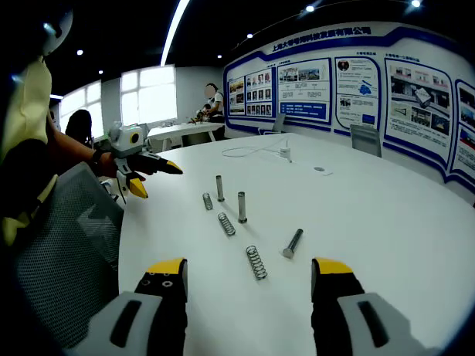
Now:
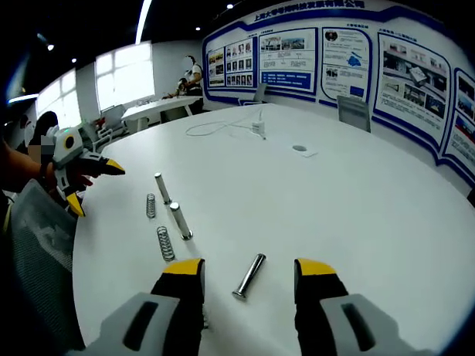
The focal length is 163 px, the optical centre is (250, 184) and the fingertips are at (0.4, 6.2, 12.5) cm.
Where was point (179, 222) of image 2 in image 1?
[243, 206]
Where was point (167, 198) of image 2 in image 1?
[221, 196]
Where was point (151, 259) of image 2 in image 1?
[214, 235]
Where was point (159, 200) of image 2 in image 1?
[213, 198]
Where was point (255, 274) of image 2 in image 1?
[298, 239]
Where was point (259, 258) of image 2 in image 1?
[300, 230]
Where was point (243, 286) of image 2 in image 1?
[291, 245]
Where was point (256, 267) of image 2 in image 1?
[298, 235]
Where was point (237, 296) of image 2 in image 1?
[287, 252]
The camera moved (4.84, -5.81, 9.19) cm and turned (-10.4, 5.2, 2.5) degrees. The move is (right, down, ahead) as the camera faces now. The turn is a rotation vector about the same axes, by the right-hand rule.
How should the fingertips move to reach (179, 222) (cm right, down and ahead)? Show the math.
Same point in image 1: (243, 206)
Lens distortion: too large to triangulate
Depth ≈ 18.3 cm
Right of the camera ≈ -8.7 cm
Down from the camera ≈ 4.6 cm
From the fingertips = (right, down, depth) - fingertips = (-8.7, 4.6, 18.3) - (0.4, 6.2, 12.5) = (-9.1, -1.6, 5.8) cm
If I closed now, would that point be between the fingertips? no
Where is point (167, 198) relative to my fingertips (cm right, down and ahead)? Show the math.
Same point in image 1: (221, 196)
Lens distortion: too large to triangulate
Depth ≈ 25.4 cm
Right of the camera ≈ -14.3 cm
Down from the camera ≈ 2.3 cm
From the fingertips = (right, down, depth) - fingertips = (-14.3, 2.3, 25.4) - (0.4, 6.2, 12.5) = (-14.7, -3.9, 12.9) cm
If I closed now, would that point be between the fingertips? no
